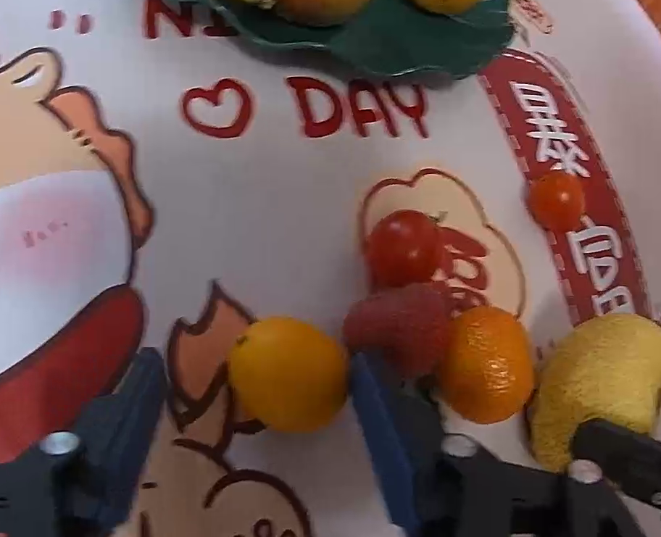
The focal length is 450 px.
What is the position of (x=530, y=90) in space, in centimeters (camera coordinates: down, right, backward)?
(-10.6, 12.8, -24.2)

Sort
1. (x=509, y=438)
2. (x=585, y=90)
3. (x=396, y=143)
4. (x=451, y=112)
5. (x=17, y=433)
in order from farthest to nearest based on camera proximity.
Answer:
(x=585, y=90) > (x=451, y=112) > (x=396, y=143) > (x=509, y=438) > (x=17, y=433)

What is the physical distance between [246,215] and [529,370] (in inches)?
4.38

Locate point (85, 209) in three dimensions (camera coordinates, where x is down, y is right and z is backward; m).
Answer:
(-0.019, -0.081, -0.131)

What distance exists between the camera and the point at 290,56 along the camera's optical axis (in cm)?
18.2

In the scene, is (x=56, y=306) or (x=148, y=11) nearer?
(x=56, y=306)

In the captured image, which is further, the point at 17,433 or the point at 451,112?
the point at 451,112

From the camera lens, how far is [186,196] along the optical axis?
14.6 cm

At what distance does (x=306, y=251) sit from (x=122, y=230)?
6.3cm

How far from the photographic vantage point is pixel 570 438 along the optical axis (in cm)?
13.2

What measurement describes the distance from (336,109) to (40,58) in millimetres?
129

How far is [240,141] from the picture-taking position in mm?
159

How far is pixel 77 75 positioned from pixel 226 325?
0.379 feet

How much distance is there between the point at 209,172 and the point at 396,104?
94 millimetres

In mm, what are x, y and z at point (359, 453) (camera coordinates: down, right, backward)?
(62, 12, -141)

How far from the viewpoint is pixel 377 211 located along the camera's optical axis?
0.17 m

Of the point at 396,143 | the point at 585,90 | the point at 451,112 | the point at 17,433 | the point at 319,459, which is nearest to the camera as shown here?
the point at 17,433

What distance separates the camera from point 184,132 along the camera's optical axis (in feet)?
0.50

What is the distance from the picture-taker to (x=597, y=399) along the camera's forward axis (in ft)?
0.42

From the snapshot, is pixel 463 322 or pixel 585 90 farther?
pixel 585 90

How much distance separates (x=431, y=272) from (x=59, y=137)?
14.2 centimetres

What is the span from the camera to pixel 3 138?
0.413 ft

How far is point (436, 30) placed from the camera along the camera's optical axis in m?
0.21
